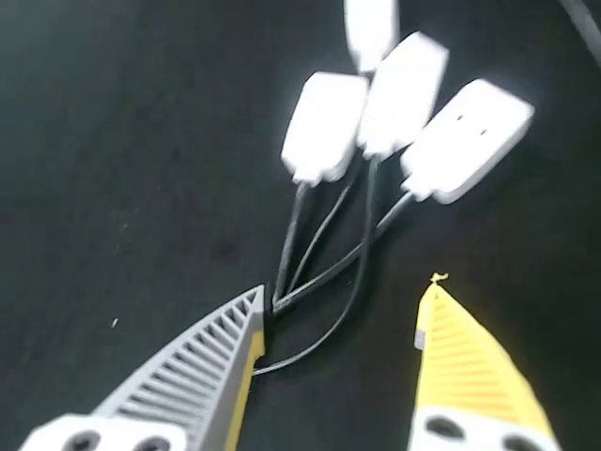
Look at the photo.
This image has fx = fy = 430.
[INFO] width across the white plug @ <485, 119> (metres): 0.033
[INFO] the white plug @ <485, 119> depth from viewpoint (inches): 7.1
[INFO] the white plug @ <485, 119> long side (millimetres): 57
